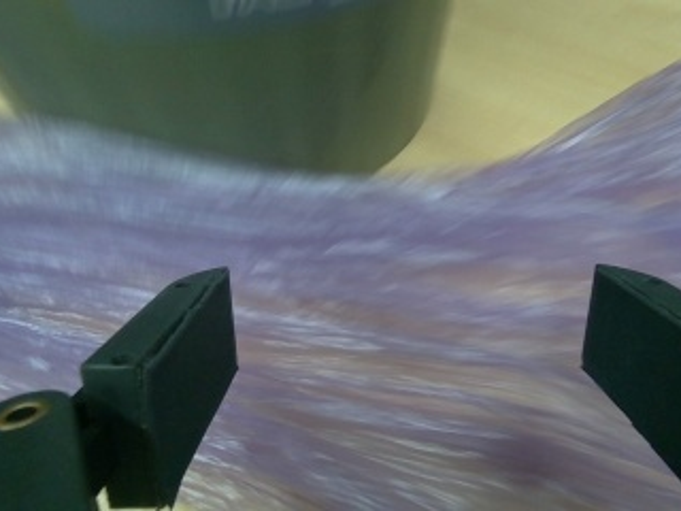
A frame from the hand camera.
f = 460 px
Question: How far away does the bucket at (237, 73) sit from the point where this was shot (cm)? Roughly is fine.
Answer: 13

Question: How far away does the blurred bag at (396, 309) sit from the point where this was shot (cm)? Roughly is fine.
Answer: 14

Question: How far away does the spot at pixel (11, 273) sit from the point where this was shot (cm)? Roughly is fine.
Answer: 15

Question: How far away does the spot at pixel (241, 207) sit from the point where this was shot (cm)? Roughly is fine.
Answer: 16

